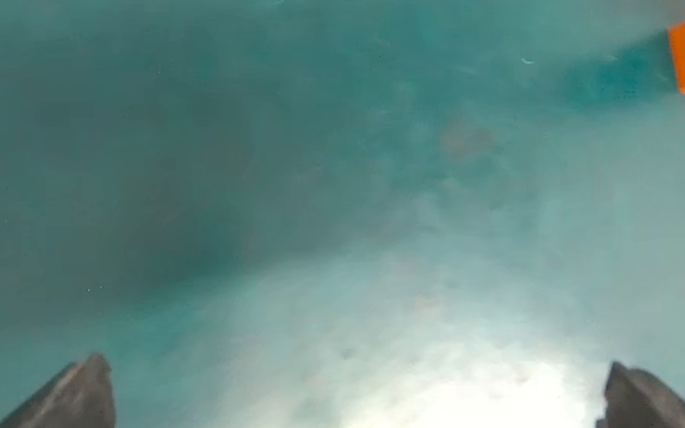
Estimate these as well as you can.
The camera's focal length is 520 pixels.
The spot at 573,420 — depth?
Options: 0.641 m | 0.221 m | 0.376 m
0.221 m
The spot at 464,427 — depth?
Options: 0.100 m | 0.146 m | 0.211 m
0.211 m
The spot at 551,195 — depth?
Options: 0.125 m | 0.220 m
0.220 m
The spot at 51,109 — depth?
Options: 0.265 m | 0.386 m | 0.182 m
0.182 m
